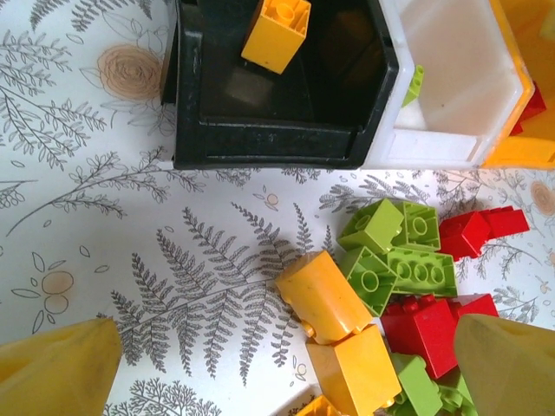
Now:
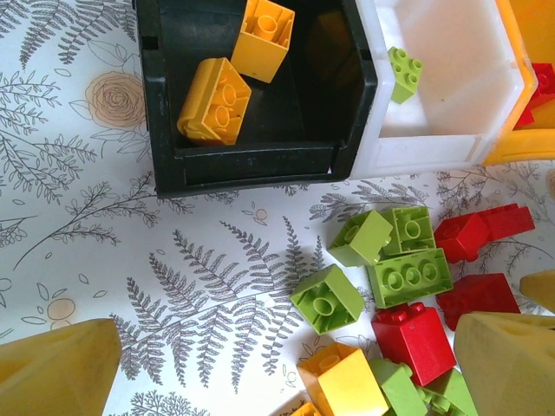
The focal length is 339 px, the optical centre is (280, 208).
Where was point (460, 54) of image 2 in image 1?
[461, 61]
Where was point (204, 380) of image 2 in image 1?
[211, 369]
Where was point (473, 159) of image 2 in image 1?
[474, 159]
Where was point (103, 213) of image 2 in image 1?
[110, 184]
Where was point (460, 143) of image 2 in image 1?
[463, 142]
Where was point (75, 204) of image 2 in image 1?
[80, 171]
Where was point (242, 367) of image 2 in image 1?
[251, 356]
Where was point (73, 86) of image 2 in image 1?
[85, 53]
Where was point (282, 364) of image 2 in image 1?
[292, 355]
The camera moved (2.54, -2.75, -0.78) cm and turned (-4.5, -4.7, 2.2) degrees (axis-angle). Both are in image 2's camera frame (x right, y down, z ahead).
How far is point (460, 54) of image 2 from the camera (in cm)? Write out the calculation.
Match in image 1: (461, 61)
Lens distortion: small
Without the rotation = (461, 61) rotated by (4.5, 4.7, -2.2) degrees = (500, 12)
Disparity in y = 12 − 54 = -42 px
Pixels from centre = 12 − 208 = -196 px
Depth = (focal length × move down − pixels from centre × move ahead) / disparity = (339 × (-2.75) − (-196) × (-0.78)) / (-42) = (-932.25 − 152.88) / (-42) = -1085.13 / (-42) = 25.8 cm
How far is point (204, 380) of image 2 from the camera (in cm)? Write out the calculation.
Match in image 1: (211, 369)
Lens distortion: small
Without the rotation = (211, 369) rotated by (4.5, 4.7, -2.2) degrees = (247, 338)
Disparity in x = 247 − 204 = 43 px
Pixels from centre = 247 − 280 = -33 px
Depth = (focal length × move right − pixels from centre × move ahead) / disparity = (339 × 2.54 − (-33) × (-0.78)) / 43 = (861.06 − 25.74) / 43 = 835.32 / 43 = 19.4 cm
